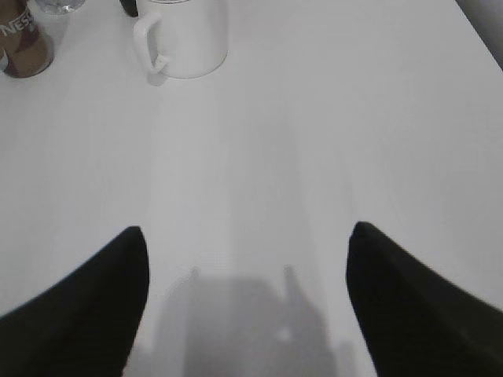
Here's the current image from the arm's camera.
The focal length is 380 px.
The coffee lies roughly 37.2 cm from the fingertips.
